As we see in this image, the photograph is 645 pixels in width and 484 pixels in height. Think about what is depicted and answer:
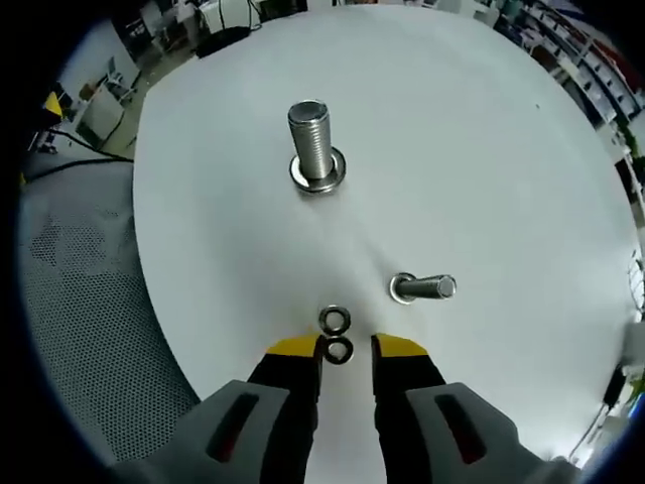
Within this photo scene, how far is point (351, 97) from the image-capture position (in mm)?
170

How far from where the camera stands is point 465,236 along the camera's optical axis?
13.7 cm

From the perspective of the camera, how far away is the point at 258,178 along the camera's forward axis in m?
0.15

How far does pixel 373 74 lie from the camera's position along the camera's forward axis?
0.18 metres

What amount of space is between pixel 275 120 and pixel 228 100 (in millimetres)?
85

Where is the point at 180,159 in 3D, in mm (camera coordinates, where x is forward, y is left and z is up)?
(160, 157, 83)

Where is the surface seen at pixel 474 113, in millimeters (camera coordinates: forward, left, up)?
(169, -153, 144)

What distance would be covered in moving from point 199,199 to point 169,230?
0.04 meters

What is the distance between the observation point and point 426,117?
0.16m

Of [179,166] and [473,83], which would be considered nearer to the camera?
[179,166]

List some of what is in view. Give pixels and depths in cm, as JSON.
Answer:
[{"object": "white table", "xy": [484, 151], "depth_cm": 15.6}, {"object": "thick threaded stud", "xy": [310, 136], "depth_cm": 9.1}, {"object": "smaller bolt", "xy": [423, 288], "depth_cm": 8.8}]

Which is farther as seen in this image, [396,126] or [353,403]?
[396,126]

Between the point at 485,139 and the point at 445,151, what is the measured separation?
0.209 ft

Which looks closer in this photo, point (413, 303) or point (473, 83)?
point (413, 303)

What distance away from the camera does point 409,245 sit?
13.7 centimetres

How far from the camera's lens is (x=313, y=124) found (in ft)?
0.27

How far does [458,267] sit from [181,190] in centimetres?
23.6

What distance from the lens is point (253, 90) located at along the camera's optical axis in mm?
179
